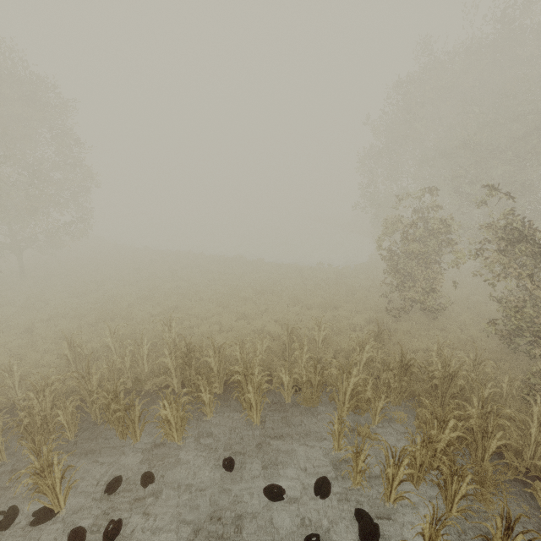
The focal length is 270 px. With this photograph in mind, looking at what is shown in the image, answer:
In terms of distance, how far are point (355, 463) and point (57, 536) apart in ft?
19.2

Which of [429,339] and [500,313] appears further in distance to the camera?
[500,313]

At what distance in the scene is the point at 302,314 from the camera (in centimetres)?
1329

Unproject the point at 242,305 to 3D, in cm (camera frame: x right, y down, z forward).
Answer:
(-151, 187, 1443)

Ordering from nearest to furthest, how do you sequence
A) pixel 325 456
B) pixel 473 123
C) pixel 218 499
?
pixel 218 499, pixel 325 456, pixel 473 123

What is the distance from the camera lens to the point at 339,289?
16.3 meters

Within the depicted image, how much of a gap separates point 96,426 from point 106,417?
0.92 meters

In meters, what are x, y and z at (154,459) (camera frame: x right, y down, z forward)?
(-2.79, 4.54, 6.50)

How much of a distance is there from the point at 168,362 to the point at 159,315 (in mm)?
5663

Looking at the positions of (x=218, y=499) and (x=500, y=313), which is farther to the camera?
(x=500, y=313)

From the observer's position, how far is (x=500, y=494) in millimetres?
5660

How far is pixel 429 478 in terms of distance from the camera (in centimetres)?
602

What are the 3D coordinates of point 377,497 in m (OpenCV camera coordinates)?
(2.25, 4.77, 5.68)

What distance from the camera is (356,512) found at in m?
5.29

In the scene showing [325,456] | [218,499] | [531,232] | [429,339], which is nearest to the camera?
[218,499]

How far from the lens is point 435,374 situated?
6.92m

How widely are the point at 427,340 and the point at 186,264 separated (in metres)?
17.8

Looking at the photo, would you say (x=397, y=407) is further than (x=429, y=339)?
No

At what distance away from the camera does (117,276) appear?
64.7 ft

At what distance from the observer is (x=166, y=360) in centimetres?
806

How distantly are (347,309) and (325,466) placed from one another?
8.16m

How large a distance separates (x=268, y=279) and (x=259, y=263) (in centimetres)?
413

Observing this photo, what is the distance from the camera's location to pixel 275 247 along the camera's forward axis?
33844mm
